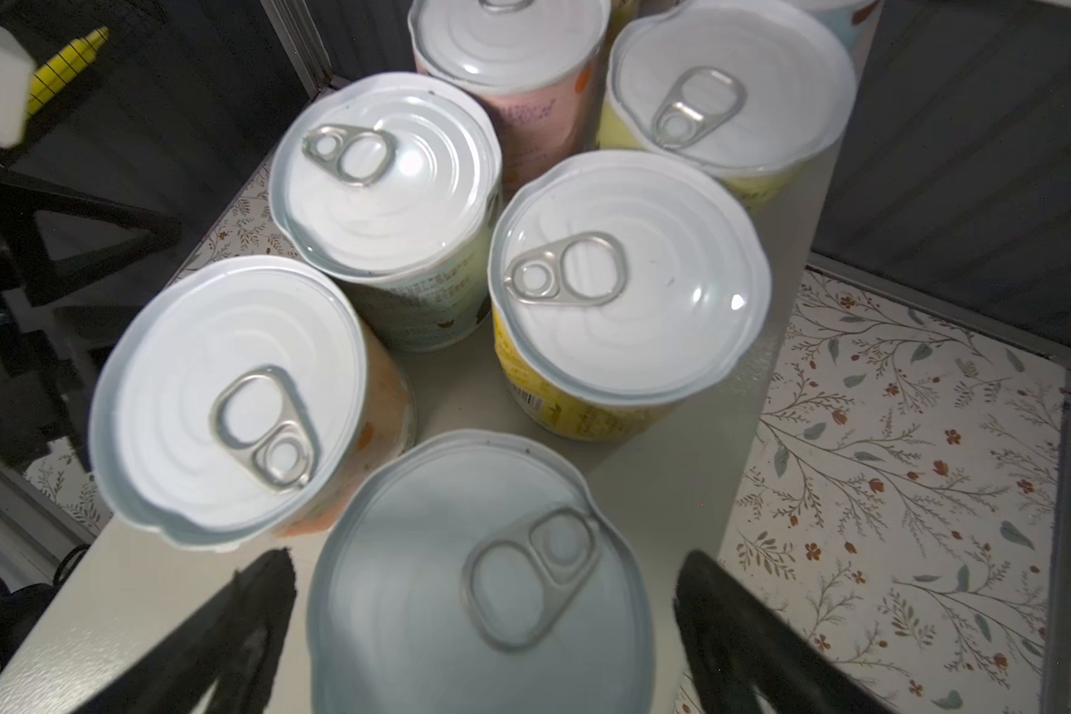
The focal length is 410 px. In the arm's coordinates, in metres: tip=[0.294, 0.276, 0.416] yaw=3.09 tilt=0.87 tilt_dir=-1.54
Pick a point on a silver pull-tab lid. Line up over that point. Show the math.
Silver pull-tab lid: at (416, 616)
Spot straight below the gripper: (480, 574)
Offset right in the picture: about -0.014 m
Offset up in the picture: about -0.007 m
Picture right, in the arm's axes = (cos(yaw), sin(yaw)) = (cos(3.09), sin(3.09)) = (-0.999, 0.052)
Picture up, in the arm's axes = (-sin(yaw), cos(yaw)) = (-0.052, -0.999)
Move = offset right * picture right + offset up * picture up = -0.014 * (-0.999, 0.052) + (-0.007) * (-0.052, -0.999) = (0.014, 0.006) m
Target = tip + move = (0.294, 0.276) + (0.014, 0.006) = (0.308, 0.282) m
Length of the move = sqrt(0.014^2 + 0.006^2) = 0.015 m
Lined up already (within 0.02 m)? 0.015 < 0.02, so yes
